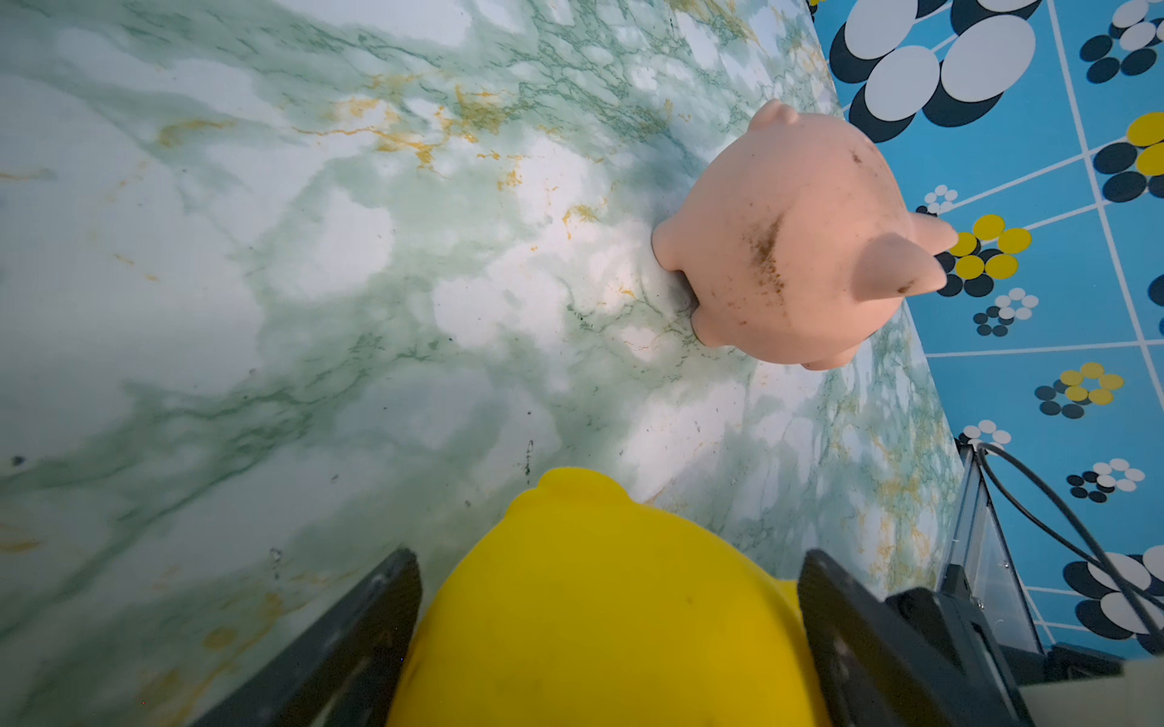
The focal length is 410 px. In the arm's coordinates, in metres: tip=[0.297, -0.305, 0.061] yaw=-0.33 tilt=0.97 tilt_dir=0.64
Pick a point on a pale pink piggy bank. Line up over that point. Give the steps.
Pale pink piggy bank: pixel (794, 238)
Going straight down, the gripper lands at: (601, 573)
Offset right in the picture ≈ 0.091 m
Offset up in the picture ≈ 0.107 m
Picture right, in the arm's axes = (cos(yaw), sin(yaw)) = (cos(-0.33), sin(-0.33)) = (0.946, -0.324)
Picture up, in the arm's axes = (-sin(yaw), cos(yaw)) = (0.324, 0.946)
Move = offset right · picture right + offset up · picture up = 0.091 · (0.946, -0.324) + 0.107 · (0.324, 0.946) = (0.121, 0.072) m
Target = tip + move = (0.297, -0.305) + (0.121, 0.072) = (0.418, -0.233) m
Length of the move = √(0.121² + 0.072²) = 0.141 m
Lined up to begin with (within 0.02 m)? 0.141 ≥ 0.02, so no
